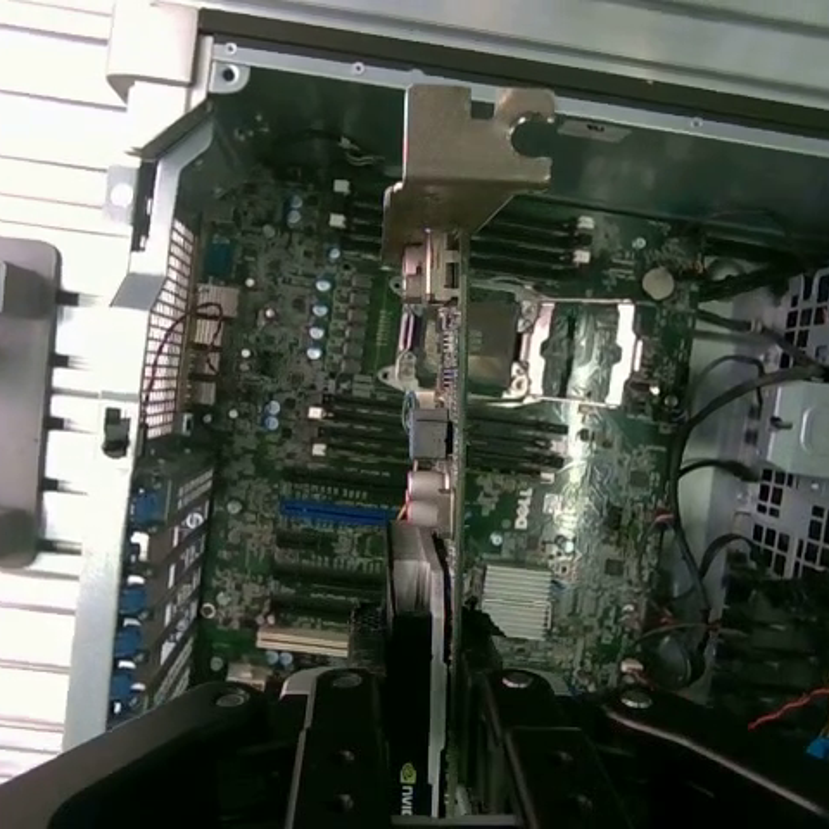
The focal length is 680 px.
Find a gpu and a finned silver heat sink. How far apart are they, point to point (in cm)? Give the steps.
Gpu: pixel (420, 570), depth: about 14.3 cm
Finned silver heat sink: pixel (515, 607), depth: about 42.6 cm
Gap across the image: about 11.2 cm
Depth gap = 42.6 - 14.3 = 28.3 cm
Distance = sqrt(gap across the image^2 + depth gap^2) = sqrt(11.2^2 + 28.3^2) = 30.4 cm
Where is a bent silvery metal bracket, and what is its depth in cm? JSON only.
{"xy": [465, 164], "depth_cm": 11.4}
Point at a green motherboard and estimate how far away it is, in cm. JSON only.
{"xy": [304, 346], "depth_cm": 41.6}
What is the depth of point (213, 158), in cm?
29.8
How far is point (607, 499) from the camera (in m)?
0.430
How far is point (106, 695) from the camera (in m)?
0.273
